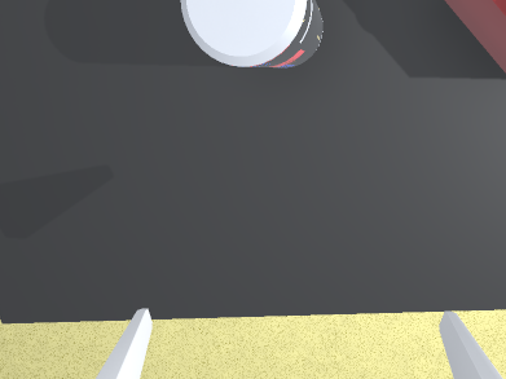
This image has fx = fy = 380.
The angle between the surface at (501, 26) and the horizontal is 90 degrees.
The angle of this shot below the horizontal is 68 degrees.
